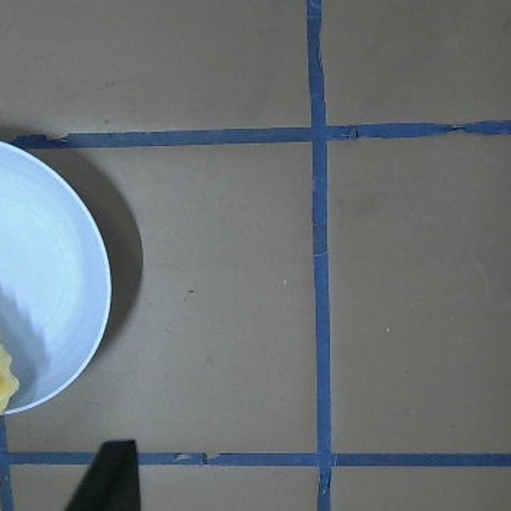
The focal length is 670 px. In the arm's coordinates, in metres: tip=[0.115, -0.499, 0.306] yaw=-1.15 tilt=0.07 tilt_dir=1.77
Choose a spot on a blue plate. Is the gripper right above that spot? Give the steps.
Blue plate: pixel (28, 223)
Going straight down, the gripper lands at: (337, 247)
Error right in the image ≈ -0.221 m
Error up in the image ≈ 0.021 m
Image right, in the arm's axes = (cos(yaw), sin(yaw)) = (cos(-1.15), sin(-1.15)) = (0.408, -0.913)
Image up, in the arm's axes = (-sin(yaw), cos(yaw)) = (0.913, 0.408)
Move = error right × image right + error up × image up = -0.221 × (0.408, -0.913) + 0.021 × (0.913, 0.408) = (-0.071, 0.210) m
Target = tip + move = (0.115, -0.499) + (-0.071, 0.210) = (0.044, -0.289) m
Length of the move = √((-0.071)² + 0.210²) = 0.222 m
Lined up (within 0.02 m)? 0.222 ≥ 0.02, so no
